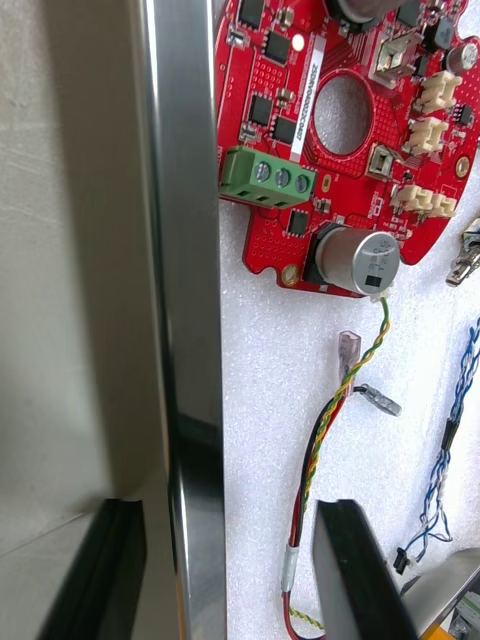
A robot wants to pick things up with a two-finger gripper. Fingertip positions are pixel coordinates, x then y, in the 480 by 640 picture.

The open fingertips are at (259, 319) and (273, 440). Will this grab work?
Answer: No

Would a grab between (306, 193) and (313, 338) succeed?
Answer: No

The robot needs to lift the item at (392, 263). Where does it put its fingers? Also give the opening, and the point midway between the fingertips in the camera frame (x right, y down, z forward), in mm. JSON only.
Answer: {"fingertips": [[325, 315], [358, 194]], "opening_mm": 44, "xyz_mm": [39, -22, 141]}

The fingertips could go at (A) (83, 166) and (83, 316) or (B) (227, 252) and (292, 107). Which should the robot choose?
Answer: B

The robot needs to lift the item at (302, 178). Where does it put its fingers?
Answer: [[245, 241], [274, 118]]

